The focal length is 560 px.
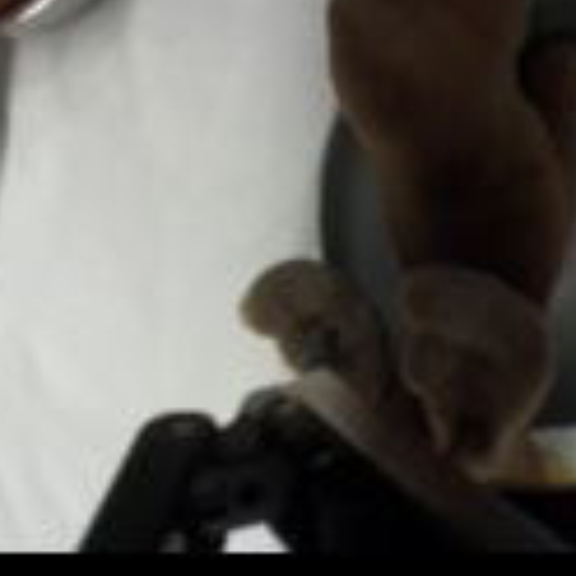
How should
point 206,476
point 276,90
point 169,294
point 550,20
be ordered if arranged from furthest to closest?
point 169,294
point 276,90
point 550,20
point 206,476

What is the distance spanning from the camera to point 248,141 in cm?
26.3

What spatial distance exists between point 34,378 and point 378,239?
18.8 centimetres

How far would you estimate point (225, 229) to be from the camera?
0.275 meters

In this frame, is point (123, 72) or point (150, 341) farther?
point (150, 341)

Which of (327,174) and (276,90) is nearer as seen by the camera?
(327,174)

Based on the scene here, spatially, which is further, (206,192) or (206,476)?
(206,192)

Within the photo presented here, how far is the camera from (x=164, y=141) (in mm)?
268

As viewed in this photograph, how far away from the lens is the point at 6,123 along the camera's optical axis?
0.904ft

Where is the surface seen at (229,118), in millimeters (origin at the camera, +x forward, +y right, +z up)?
(262, -26, 78)

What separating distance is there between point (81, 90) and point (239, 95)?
0.070 meters

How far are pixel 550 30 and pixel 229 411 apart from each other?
229 millimetres

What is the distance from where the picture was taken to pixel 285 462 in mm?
103

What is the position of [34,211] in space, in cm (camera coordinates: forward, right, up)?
(28.4, -11.6, 3.6)

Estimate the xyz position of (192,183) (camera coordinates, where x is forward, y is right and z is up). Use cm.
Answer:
(27.1, -4.3, 4.9)

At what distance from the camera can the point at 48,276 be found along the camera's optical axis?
0.955 ft

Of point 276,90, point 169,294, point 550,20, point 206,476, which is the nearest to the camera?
point 206,476

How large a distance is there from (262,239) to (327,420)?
182 mm

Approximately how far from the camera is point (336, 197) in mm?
223

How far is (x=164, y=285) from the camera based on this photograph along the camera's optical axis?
285mm

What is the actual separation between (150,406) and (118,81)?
0.517 ft

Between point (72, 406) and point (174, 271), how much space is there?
0.089 meters

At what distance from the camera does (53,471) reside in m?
0.317
